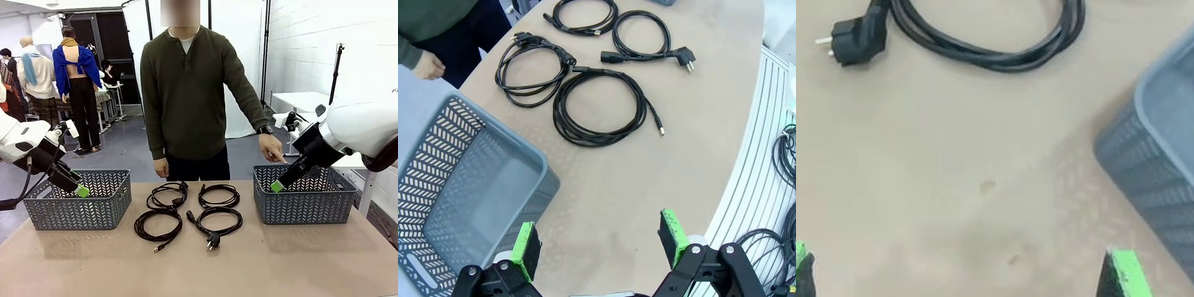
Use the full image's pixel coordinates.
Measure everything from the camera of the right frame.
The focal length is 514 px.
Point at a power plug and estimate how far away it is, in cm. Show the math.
Pixel: (860, 35)
Opposite edges: (833, 58), (887, 15)
Size in pixels = √((887 − 833)² + (58 − 15)²) = 69 px
Real size ≈ 5.3 cm
Depth = focal length × real size / size in pixels = 514 × 5.3 / 69 = 39.5 cm
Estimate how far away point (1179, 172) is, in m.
0.268
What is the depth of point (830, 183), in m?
0.385
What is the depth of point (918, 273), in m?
0.368
